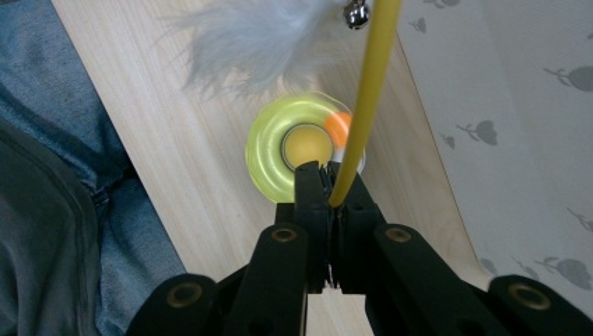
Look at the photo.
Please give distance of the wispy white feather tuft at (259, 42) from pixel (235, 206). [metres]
0.153 m.
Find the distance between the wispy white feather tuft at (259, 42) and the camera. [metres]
0.276 m.
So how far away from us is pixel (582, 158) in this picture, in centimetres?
14.8 cm.
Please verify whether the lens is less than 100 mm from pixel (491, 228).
No.
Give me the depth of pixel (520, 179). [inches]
7.6 in.
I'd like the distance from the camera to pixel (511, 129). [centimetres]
18.5 cm.
